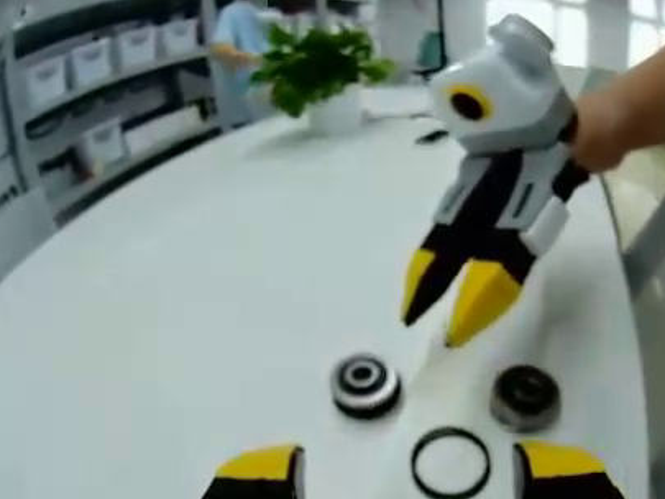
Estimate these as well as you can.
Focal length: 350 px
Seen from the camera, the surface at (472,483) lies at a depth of 14 cm.
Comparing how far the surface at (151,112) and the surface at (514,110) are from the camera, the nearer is the surface at (514,110).
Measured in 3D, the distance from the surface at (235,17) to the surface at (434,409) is 200 cm.
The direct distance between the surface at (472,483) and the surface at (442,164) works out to 50 cm.
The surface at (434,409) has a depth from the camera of 19 cm.
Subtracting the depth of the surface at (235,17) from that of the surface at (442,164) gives -99 cm.
